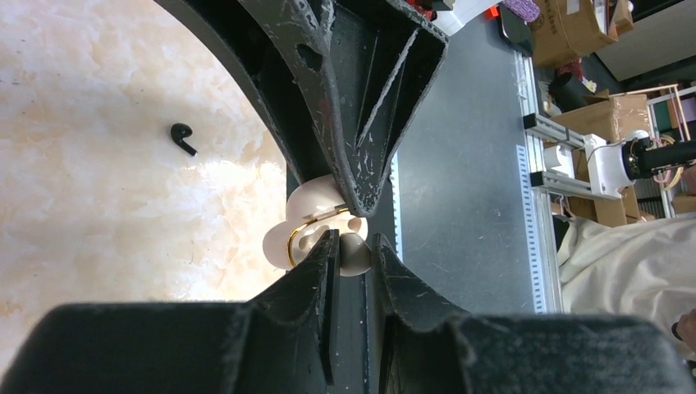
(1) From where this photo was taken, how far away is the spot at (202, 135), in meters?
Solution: About 0.335m.
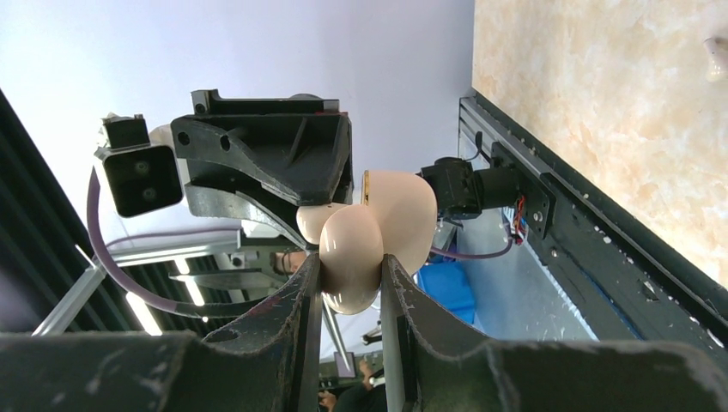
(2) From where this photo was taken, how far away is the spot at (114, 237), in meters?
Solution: About 0.936m.
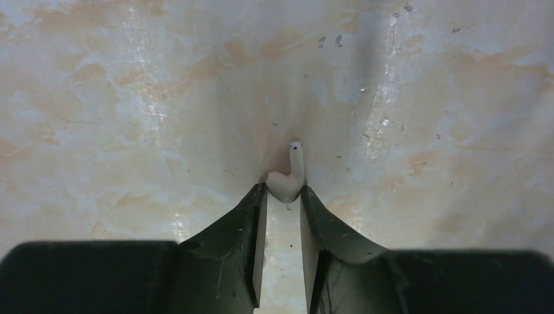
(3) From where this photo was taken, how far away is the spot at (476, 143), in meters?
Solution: About 0.136m.
